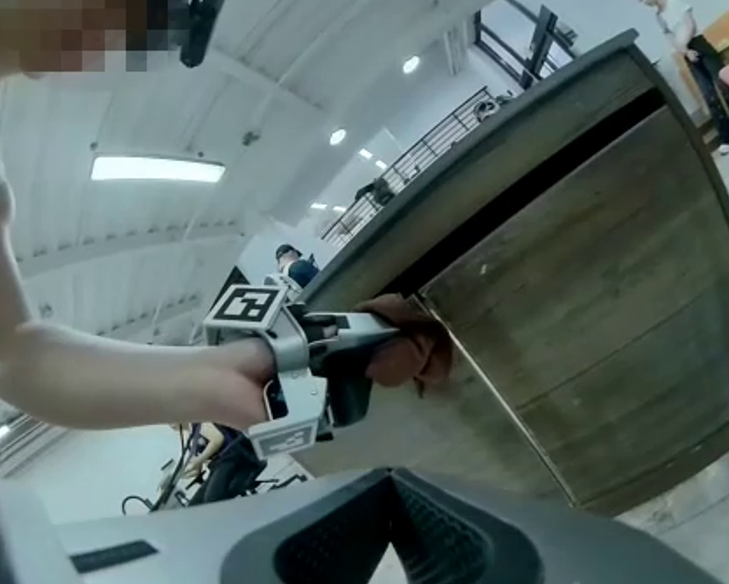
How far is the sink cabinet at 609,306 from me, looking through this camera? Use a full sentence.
The distance from the camera to the sink cabinet at 609,306 comes out to 8.8 inches.

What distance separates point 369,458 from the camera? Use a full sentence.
The distance from the camera to point 369,458 is 15.1 inches.

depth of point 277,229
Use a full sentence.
The distance between the lens and point 277,229 is 142.6 inches.

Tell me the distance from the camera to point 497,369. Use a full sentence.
Point 497,369 lies at roughly 11.2 inches from the camera.

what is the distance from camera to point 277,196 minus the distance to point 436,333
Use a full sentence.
Taking point 436,333 as the reference, point 277,196 is farther away by 141.3 inches.

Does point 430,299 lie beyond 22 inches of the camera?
no

